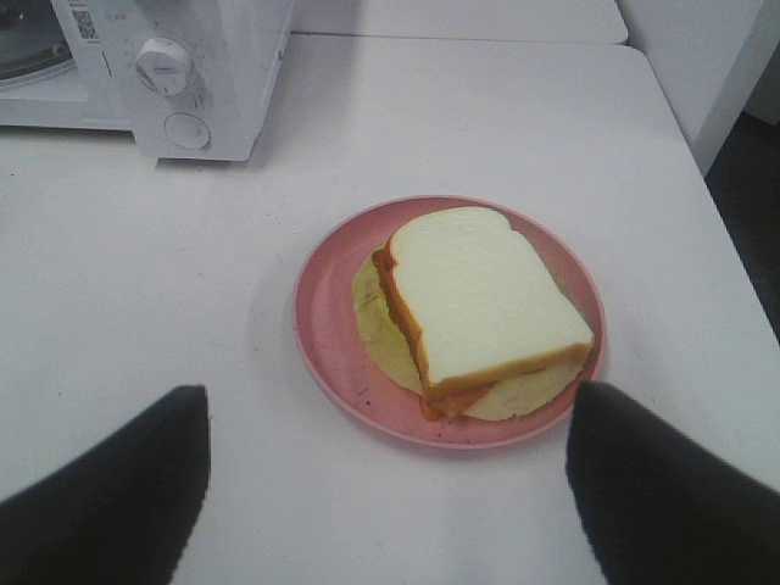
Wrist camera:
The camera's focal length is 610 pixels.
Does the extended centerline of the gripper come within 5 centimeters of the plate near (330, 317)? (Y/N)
N
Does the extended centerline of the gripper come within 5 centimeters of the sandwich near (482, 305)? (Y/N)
N
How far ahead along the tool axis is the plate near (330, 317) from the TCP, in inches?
11 inches ahead.
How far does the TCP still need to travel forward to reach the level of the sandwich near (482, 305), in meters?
Roughly 0.24 meters.
